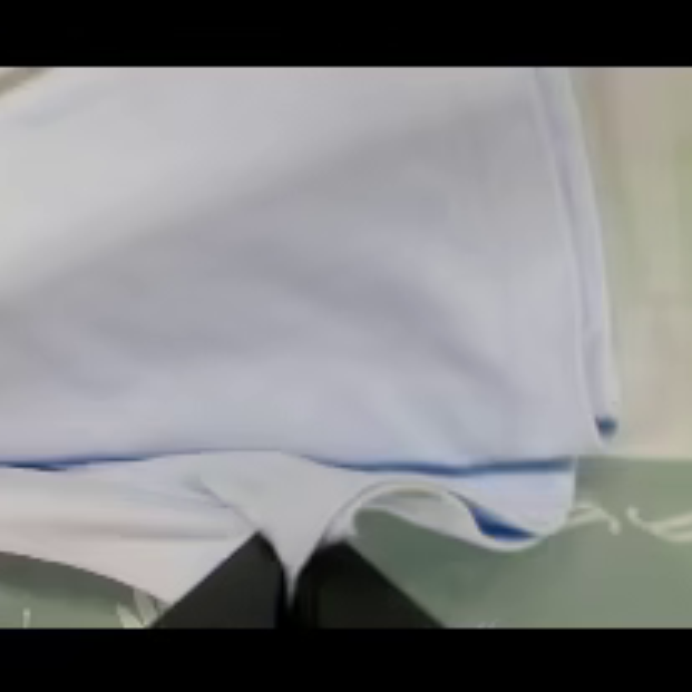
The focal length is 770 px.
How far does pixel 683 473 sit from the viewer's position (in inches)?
9.04

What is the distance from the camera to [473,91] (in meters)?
0.227

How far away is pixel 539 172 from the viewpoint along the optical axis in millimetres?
227

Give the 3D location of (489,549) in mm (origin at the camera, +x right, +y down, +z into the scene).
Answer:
(49, 70, 265)

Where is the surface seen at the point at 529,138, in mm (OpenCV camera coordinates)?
(52, -58, 226)

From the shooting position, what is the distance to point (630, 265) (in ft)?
0.727

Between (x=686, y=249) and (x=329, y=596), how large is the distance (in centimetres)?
13.7

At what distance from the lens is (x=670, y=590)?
9.45 inches

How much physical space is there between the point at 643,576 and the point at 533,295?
94 millimetres

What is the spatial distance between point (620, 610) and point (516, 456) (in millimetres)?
59

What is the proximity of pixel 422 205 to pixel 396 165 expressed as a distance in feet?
0.049

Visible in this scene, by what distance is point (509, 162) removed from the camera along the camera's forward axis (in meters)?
0.231

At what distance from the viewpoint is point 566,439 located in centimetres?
24.2

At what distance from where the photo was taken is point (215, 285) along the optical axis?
0.939 ft

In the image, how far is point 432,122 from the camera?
234 mm

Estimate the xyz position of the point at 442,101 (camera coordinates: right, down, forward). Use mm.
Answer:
(28, -71, 231)

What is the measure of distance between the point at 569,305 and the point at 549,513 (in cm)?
6.8
